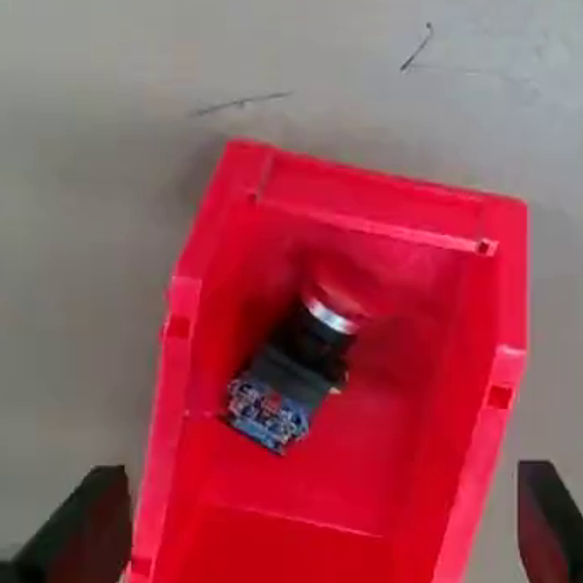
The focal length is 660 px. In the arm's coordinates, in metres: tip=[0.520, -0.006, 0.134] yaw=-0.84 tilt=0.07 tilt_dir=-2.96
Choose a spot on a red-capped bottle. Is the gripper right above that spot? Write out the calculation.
Red-capped bottle: pixel (292, 358)
Going straight down, the gripper lands at: (354, 326)
Gap right in the picture ≈ -0.025 m
Gap up in the picture ≈ -0.011 m
Picture right, in the arm's axes = (cos(yaw), sin(yaw)) = (cos(-0.84), sin(-0.84)) = (0.667, -0.745)
Picture up, in the arm's axes = (-sin(yaw), cos(yaw)) = (0.745, 0.667)
Move = gap right * picture right + gap up * picture up = -0.025 * (0.667, -0.745) + (-0.011) * (0.745, 0.667) = (-0.025, 0.011) m
New position = tip + move = (0.520, -0.006) + (-0.025, 0.011) = (0.495, 0.005) m
Length of the move = sqrt((-0.025)^2 + 0.011^2) = 0.027 m
Lined up (within 0.02 m)? 0.027 >= 0.02, so no
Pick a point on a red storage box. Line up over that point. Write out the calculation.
Red storage box: pixel (331, 406)
Going straight down, the gripper lands at: (354, 326)
Gap right in the picture ≈ -0.012 m
Gap up in the picture ≈ -0.042 m
Picture right, in the arm's axes = (cos(yaw), sin(yaw)) = (cos(-0.84), sin(-0.84)) = (0.667, -0.745)
Picture up, in the arm's axes = (-sin(yaw), cos(yaw)) = (0.745, 0.667)
Move = gap right * picture right + gap up * picture up = -0.012 * (0.667, -0.745) + (-0.042) * (0.745, 0.667) = (-0.039, -0.019) m
New position = tip + move = (0.520, -0.006) + (-0.039, -0.019) = (0.481, -0.025) m
Length of the move = sqrt((-0.039)^2 + (-0.019)^2) = 0.043 m
Lined up before the move (within 0.02 m)? 0.043 >= 0.02, so no
